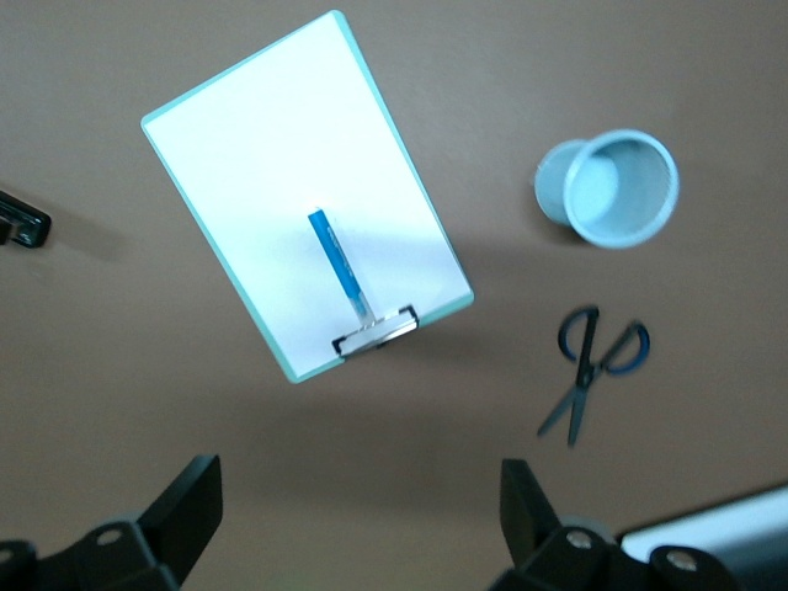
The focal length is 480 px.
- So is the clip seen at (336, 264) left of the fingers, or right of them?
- left
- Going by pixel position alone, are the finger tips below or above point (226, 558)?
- above
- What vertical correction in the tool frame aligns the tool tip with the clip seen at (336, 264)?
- 2.2 inches up
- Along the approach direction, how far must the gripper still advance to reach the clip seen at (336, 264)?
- 12.7 inches
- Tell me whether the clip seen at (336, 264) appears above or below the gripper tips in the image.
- above
